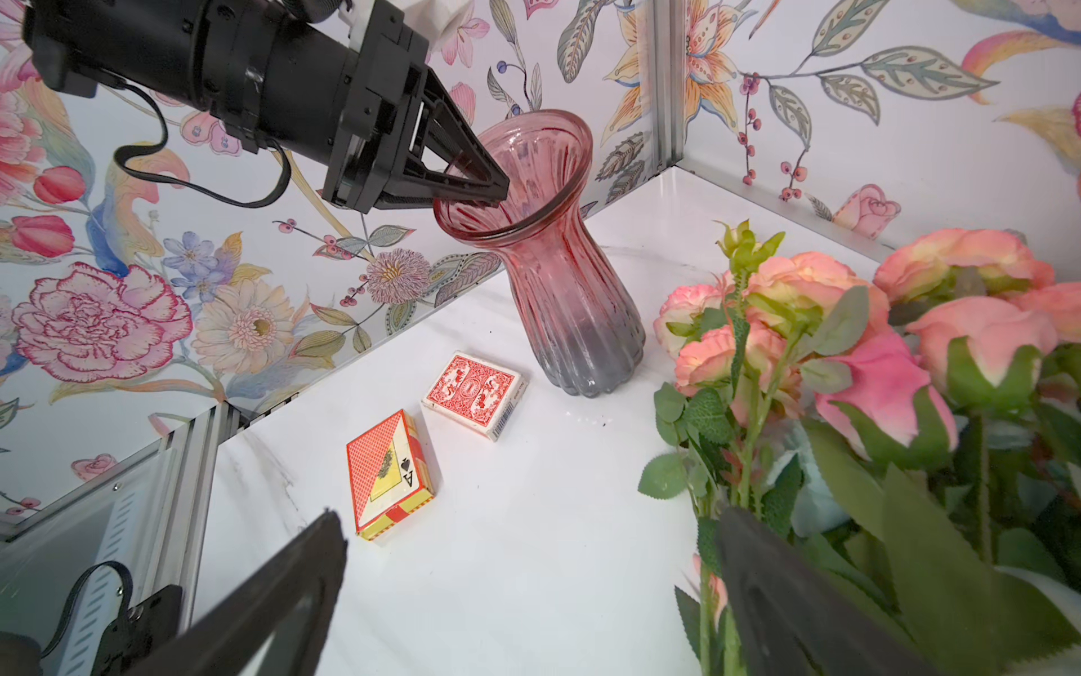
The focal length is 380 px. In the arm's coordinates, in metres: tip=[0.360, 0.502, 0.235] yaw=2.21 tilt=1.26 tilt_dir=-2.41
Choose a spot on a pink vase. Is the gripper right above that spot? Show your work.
Pink vase: at (576, 334)
Where the gripper would land: (619, 652)
Error right in the picture ≈ 0.006 m (measured in the arm's xy plane; from this camera angle, the point appears left of the landing spot)
Error up in the picture ≈ 0.162 m
Picture right, in the arm's axes = (cos(yaw), sin(yaw)) = (cos(2.21), sin(2.21)) = (-0.597, 0.803)
Picture up, in the arm's axes = (-sin(yaw), cos(yaw)) = (-0.803, -0.597)
Move = error right × picture right + error up × picture up = 0.006 × (-0.597, 0.803) + 0.162 × (-0.803, -0.597) = (-0.134, -0.092) m
Target = tip + move = (0.360, 0.502) + (-0.134, -0.092) = (0.226, 0.410) m
Distance to move = √((-0.134)² + (-0.092)²) = 0.163 m
Lined up (within 0.02 m)? 0.163 ≥ 0.02, so no
